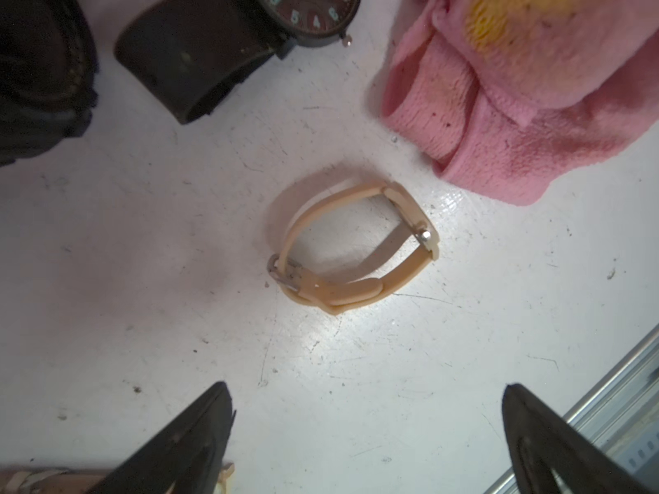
### depth from camera for the beige watch at pixel (412, 215)
Give it in millimetres.
about 105 millimeters

### Compared with the jaws, is the dark watch at pixel (309, 17) on the left or the right?
left

### How far is it, along the gripper's heading, from the fingertips to the cloth at pixel (544, 97)? Give it in millimetres.
about 52 millimeters

### teleop check: sideways distance from claw to the beige watch at pixel (412, 215)? Give it in millimetres.
18 millimeters right

### Is the tool tip left of the cloth at pixel (544, 97)?
yes

### How deep is the dark watch at pixel (309, 17) relative to the fingertips, in the gripper's pointing direction? Give it in millimetres.
about 53 millimeters

